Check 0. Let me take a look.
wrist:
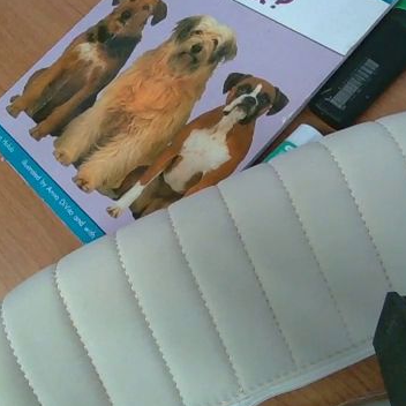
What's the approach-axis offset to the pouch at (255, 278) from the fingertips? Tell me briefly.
Estimated 6.6 centimetres.
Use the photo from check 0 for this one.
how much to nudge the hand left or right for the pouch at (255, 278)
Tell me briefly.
3.3 centimetres right, roughly.
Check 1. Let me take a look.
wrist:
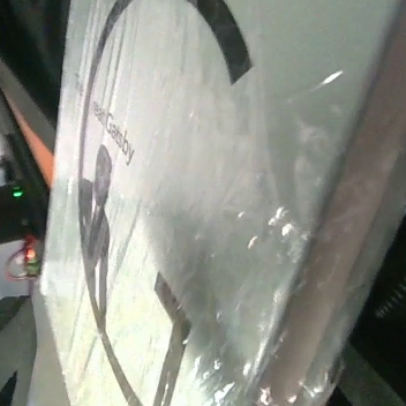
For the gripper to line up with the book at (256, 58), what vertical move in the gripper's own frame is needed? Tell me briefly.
5.5 centimetres up.
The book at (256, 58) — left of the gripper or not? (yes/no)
No.
